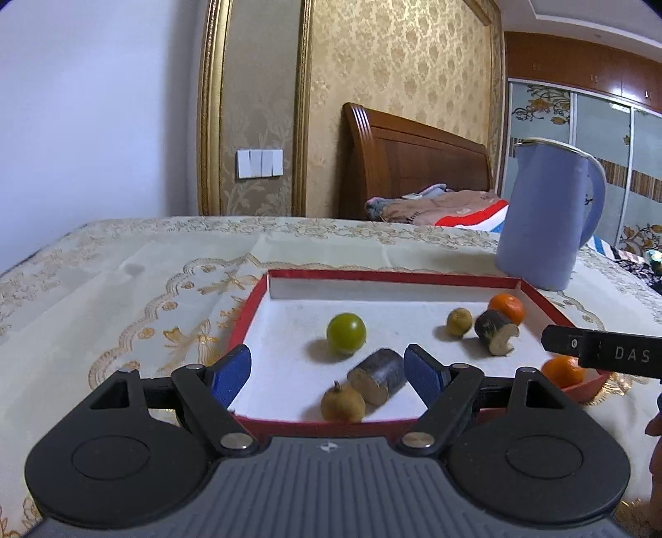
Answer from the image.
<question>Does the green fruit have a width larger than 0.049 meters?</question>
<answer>no</answer>
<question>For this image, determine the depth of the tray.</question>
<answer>0.266 meters</answer>
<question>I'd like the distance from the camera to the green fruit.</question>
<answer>0.241 meters</answer>
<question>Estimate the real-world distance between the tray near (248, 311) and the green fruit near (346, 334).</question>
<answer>0.090 meters</answer>
